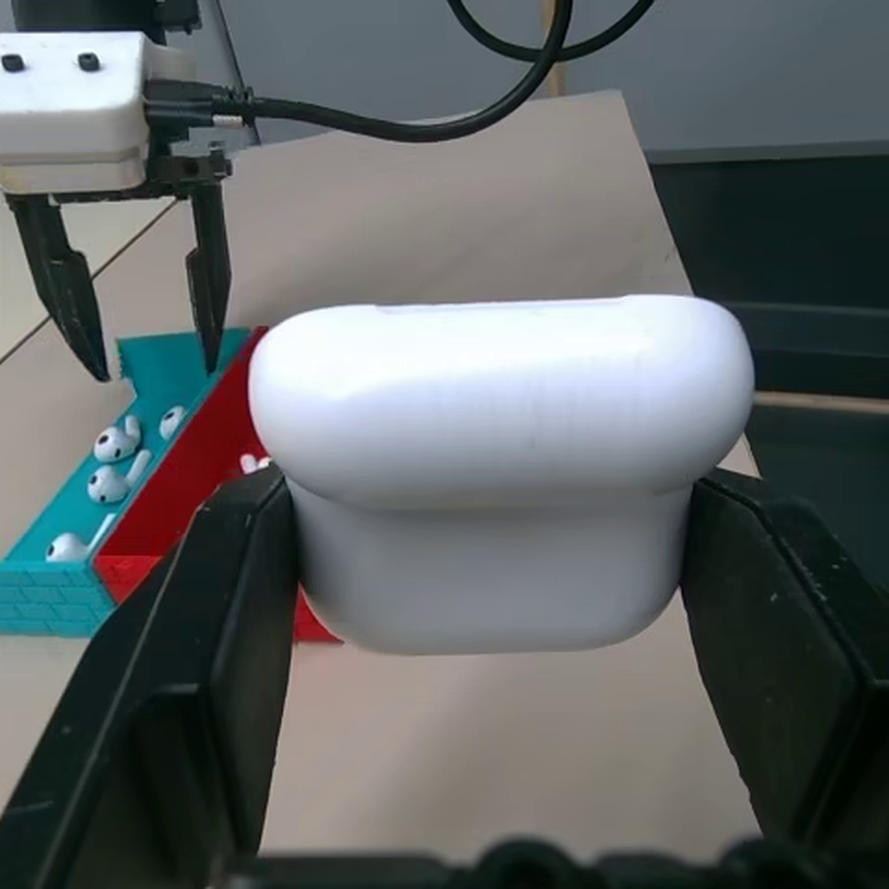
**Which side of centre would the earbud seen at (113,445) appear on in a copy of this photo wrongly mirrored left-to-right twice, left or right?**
left

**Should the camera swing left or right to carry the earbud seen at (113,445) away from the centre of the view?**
right

